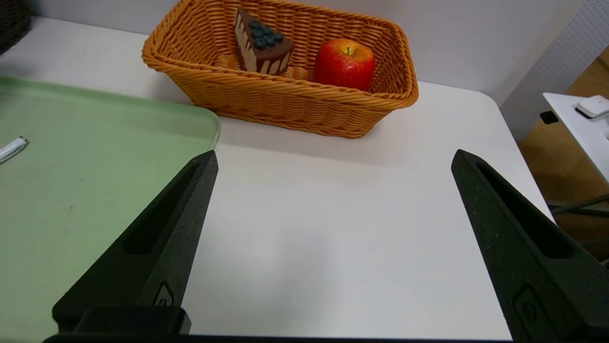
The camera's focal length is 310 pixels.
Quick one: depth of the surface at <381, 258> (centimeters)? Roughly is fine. Roughly 30 centimeters.
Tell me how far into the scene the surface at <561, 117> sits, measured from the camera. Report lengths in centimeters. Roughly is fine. Roughly 100 centimeters.
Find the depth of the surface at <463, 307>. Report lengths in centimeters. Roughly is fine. Roughly 28 centimeters.
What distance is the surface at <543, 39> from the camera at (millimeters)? Roughly 458 millimeters.
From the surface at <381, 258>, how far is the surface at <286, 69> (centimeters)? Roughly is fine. Roughly 29 centimeters.
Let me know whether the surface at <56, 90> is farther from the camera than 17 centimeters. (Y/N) Y.
